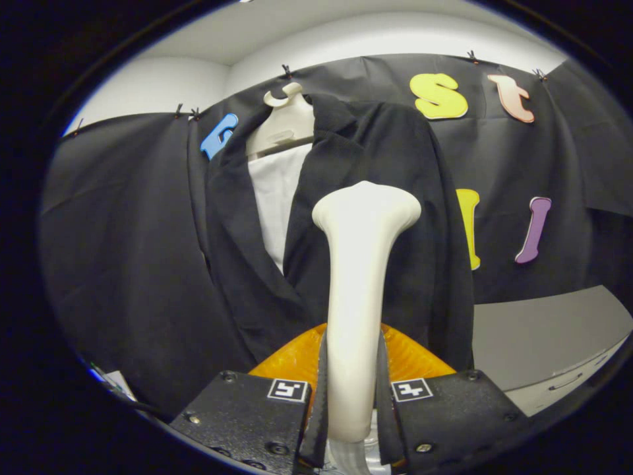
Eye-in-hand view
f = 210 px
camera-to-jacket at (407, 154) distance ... 8.6in
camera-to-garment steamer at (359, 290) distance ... 4.6in
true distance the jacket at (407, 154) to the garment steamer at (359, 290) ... 7.8in
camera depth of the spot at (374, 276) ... 4.8in
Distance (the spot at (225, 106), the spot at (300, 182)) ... 37.6in
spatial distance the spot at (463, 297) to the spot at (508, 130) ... 27.7in
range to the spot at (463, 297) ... 8.5in
